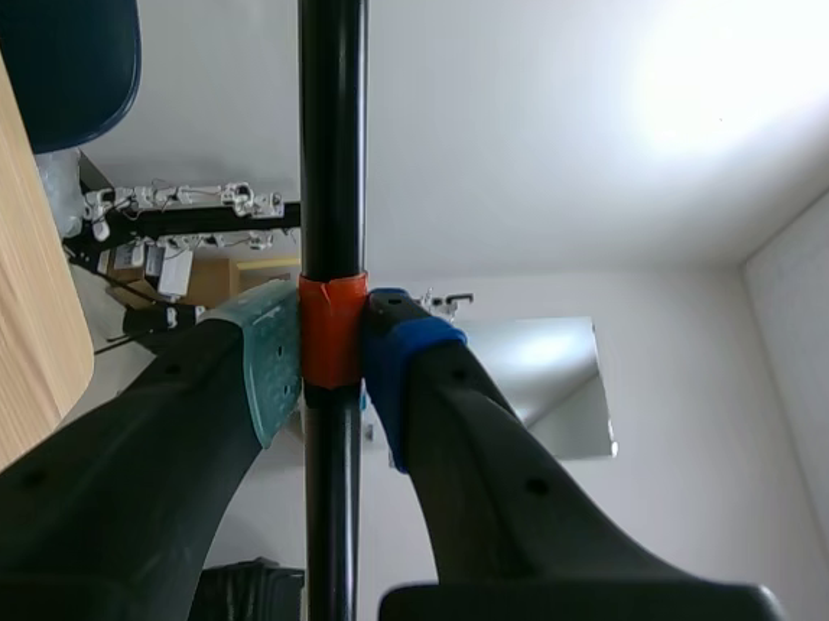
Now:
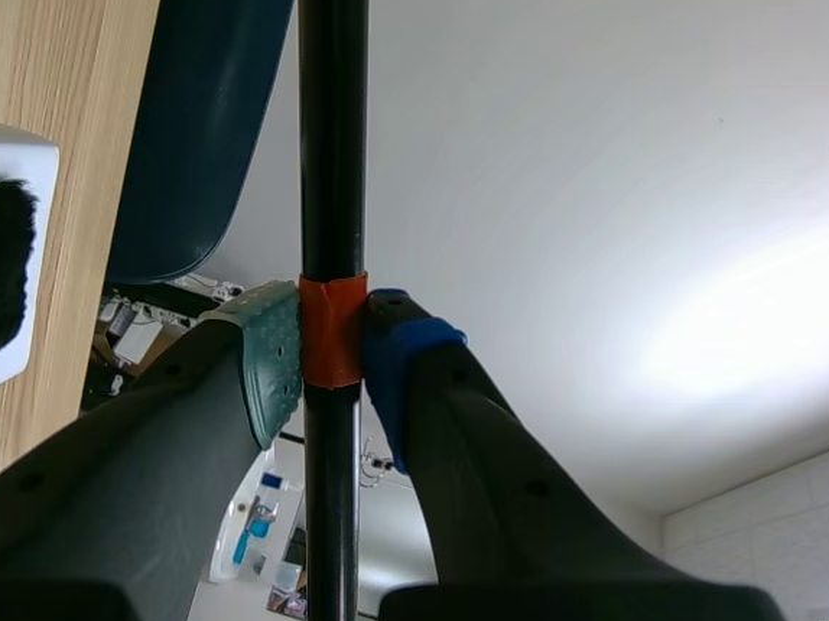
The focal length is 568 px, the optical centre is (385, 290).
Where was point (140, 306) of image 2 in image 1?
[165, 241]
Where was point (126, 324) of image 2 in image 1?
[159, 262]
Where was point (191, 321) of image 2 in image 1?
[216, 237]
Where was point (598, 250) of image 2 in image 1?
out of view
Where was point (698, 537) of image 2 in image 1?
[781, 271]
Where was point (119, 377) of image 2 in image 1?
[171, 309]
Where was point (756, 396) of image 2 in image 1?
[808, 97]
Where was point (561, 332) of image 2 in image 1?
[577, 107]
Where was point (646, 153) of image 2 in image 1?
out of view
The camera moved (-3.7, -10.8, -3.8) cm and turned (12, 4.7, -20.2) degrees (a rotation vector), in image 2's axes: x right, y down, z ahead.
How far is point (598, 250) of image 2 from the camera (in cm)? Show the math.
In image 1: out of view, so can't triangulate
Estimated depth ~ 135.9 cm
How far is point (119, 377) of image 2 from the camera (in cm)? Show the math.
In image 1: (171, 309)
Lens distortion: small
With the camera's turn undone = (171, 309) rotated by (-12, -4.7, 20.2) degrees = (99, 342)
Parallax in y = 342 - 377 = -35 px
Pixels from centre = 342 - 290 = 52 px
Depth = (focal length * move down - pixels from centre * move ahead) / parallax = (568 * (-10.8) - 52 * (-3.8)) / (-35) = (-6134.4 - (-197.6)) / (-35) = -5936.8 / (-35) = 169.6 cm
